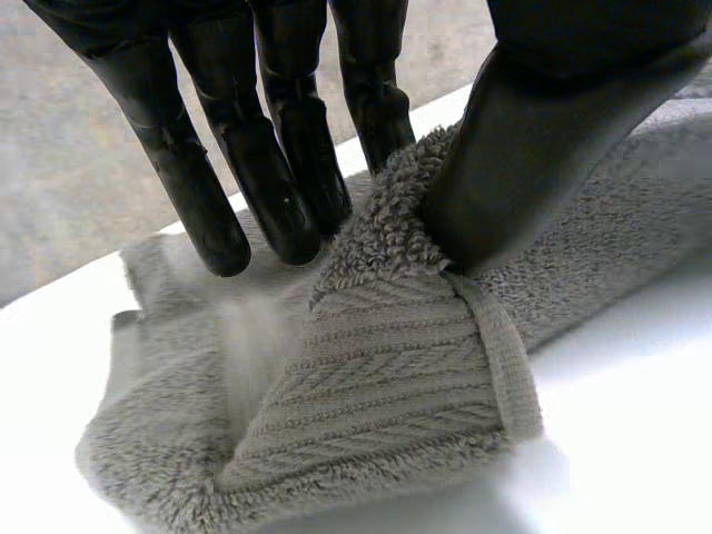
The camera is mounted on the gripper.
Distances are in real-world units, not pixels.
How far is point x=94, y=187 located from point x=610, y=465?
Answer: Approx. 26.0 inches.
How far is point x=69, y=214 located from point x=95, y=160?
Answer: Approx. 3.3 inches.
How far is point x=89, y=269 located from point x=650, y=428?
Answer: Approx. 25.4 inches.
